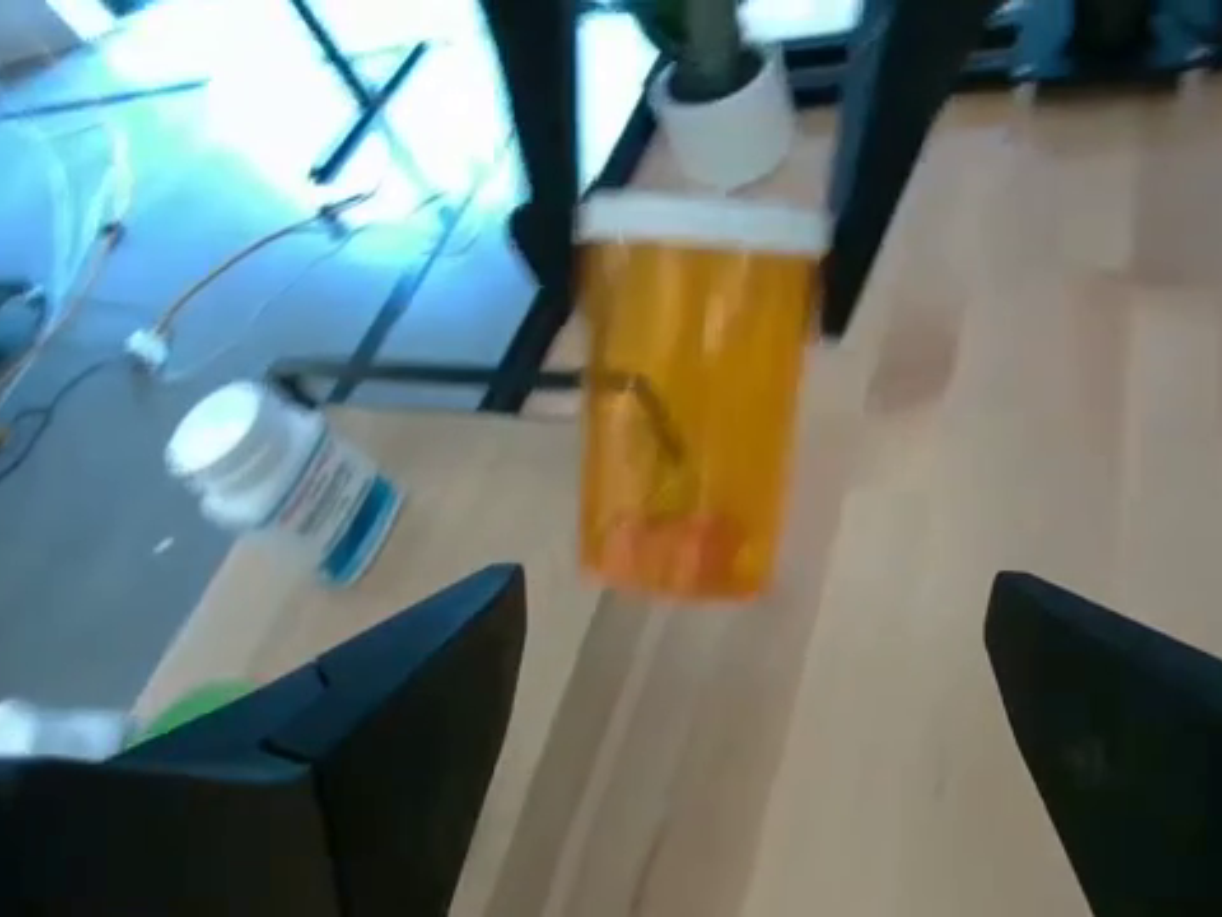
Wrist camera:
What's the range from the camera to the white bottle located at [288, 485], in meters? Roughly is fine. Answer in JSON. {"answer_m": 0.30}
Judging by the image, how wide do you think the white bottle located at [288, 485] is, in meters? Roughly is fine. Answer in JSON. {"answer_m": 0.05}
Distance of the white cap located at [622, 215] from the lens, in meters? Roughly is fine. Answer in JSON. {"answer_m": 0.14}
